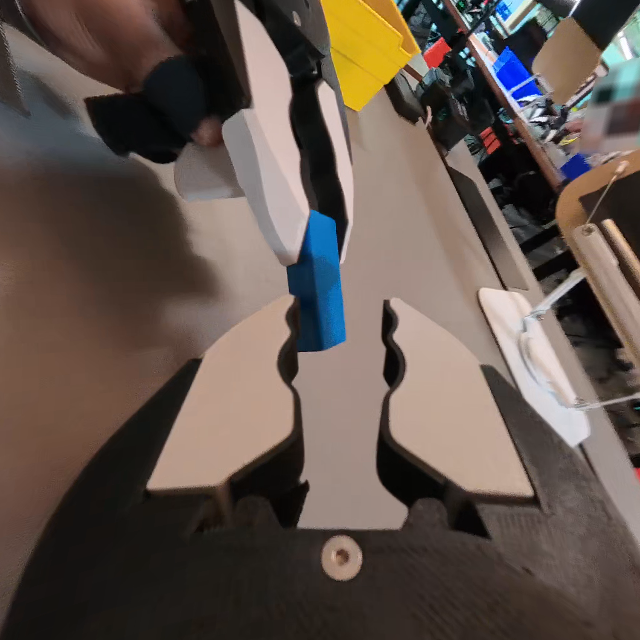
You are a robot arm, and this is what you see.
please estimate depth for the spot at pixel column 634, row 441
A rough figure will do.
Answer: ~106 inches
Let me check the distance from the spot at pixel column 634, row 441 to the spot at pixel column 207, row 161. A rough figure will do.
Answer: ~153 inches
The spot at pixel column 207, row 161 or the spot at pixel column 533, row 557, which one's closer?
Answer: the spot at pixel column 533, row 557
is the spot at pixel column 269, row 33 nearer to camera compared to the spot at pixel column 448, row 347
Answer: no
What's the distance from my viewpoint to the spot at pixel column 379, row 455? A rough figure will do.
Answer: ~3 inches
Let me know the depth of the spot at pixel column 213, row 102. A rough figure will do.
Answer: ~5 inches
